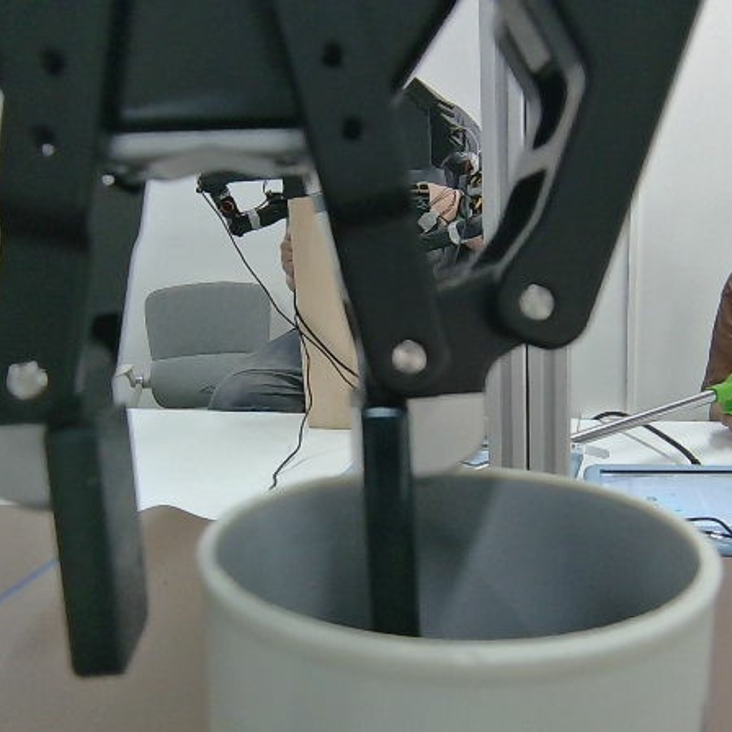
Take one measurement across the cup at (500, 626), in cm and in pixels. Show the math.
Real size: about 6.9 cm
Opposite edges: (208, 626), (711, 626)
Size in the image = 711 - 208 = 503 px
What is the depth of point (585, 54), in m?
0.103
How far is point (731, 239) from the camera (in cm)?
226.9
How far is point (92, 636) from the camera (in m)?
0.118
